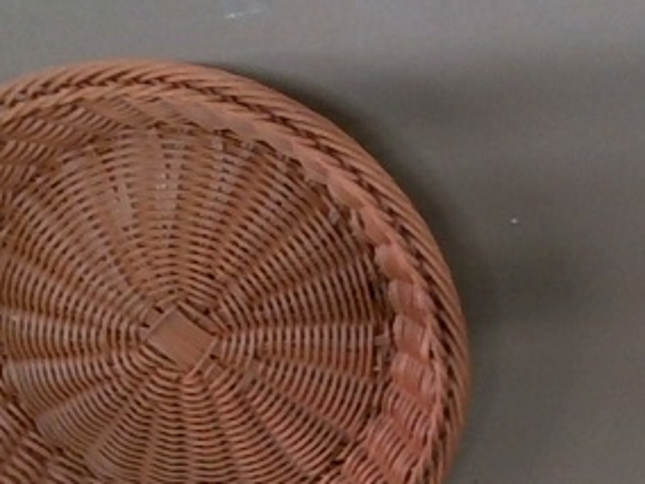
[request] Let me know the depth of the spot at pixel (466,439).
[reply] 19.1 inches
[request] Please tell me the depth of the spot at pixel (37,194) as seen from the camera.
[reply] 18.4 inches
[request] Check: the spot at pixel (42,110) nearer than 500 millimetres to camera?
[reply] Yes
